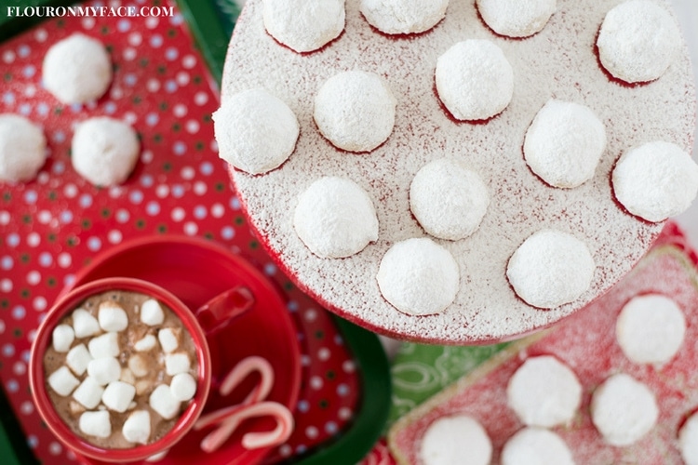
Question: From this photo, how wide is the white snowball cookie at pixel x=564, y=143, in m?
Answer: 0.034 m

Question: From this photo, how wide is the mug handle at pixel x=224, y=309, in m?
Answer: 0.014 m

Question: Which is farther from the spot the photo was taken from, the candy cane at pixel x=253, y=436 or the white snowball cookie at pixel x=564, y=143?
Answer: the candy cane

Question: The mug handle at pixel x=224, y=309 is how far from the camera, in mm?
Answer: 516 mm

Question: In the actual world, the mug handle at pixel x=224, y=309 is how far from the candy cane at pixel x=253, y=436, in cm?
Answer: 7.3 cm

